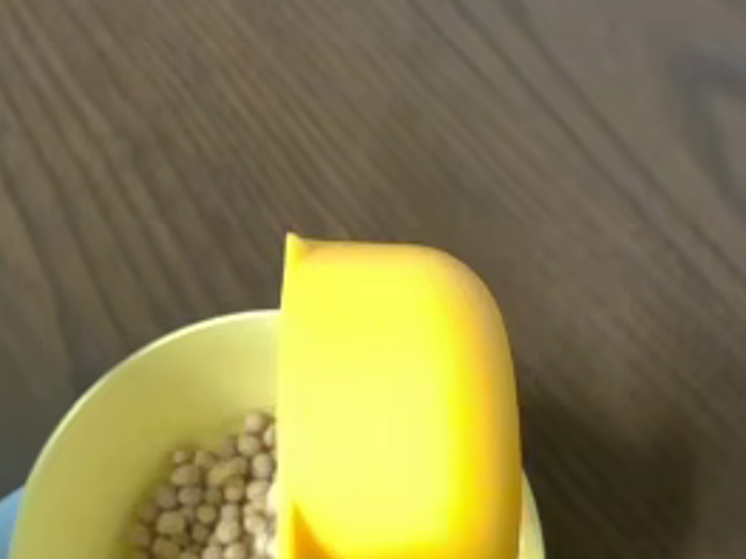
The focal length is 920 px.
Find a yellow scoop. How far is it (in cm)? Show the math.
Pixel: (395, 356)
Opposite edges: (279, 456), (517, 456)
Size in the image = 517 - 279 = 238 px
Actual size ≈ 3.0 cm
Distance = focal length · actual size / size in the image = 920 · 3.0 / 238 = 11.6 cm
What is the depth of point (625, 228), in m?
0.316
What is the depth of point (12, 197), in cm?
36.1
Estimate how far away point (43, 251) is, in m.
0.348
